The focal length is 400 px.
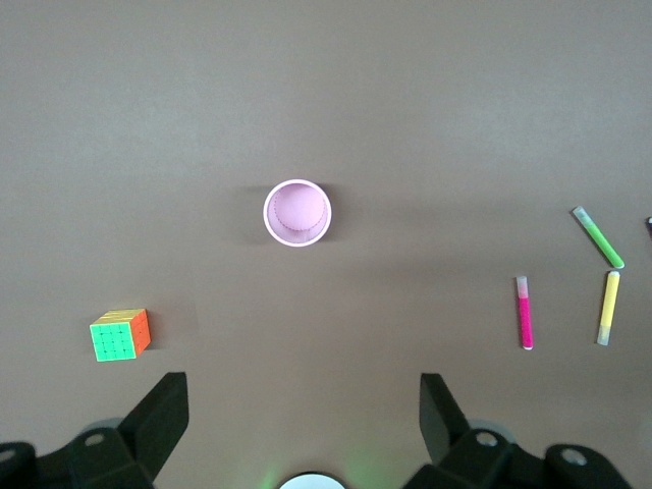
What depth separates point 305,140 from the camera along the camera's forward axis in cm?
60.1

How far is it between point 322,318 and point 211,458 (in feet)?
1.092

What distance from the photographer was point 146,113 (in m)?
0.584

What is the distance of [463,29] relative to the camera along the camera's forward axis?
0.577 meters

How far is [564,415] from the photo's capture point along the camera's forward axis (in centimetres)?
71.4

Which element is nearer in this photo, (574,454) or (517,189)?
(574,454)

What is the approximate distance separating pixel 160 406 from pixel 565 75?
0.701 metres

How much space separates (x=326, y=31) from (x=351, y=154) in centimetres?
18.0

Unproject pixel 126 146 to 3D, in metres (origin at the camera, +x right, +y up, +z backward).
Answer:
(-0.305, 0.155, -0.592)

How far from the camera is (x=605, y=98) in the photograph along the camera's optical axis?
1.985 ft

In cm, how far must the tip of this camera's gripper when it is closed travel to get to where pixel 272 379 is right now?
54.5

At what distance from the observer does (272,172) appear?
60.8cm

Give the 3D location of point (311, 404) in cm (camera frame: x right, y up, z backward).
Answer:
(-3.1, -27.4, -69.0)

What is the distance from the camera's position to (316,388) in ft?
2.245

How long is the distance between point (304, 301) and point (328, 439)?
0.265 metres

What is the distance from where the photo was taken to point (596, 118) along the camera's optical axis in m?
0.611

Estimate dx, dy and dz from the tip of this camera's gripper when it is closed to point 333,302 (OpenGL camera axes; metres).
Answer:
(0.018, -0.026, -0.489)

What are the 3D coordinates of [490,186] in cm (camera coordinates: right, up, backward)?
(25.7, 9.9, -62.6)

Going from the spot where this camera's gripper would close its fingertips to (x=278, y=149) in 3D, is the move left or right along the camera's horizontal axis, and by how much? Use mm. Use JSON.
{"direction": "left", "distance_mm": 67}

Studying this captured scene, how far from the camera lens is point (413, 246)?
640 mm

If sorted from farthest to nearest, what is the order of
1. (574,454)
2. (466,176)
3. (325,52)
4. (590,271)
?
(590,271)
(466,176)
(325,52)
(574,454)

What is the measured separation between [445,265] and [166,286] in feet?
1.498

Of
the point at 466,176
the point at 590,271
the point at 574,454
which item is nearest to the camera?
the point at 574,454

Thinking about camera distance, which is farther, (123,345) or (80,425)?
(80,425)

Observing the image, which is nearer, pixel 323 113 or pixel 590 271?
pixel 323 113

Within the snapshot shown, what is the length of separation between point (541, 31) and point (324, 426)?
72.7cm

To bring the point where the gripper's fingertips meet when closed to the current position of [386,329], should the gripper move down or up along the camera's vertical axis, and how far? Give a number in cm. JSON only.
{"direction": "down", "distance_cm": 7.4}
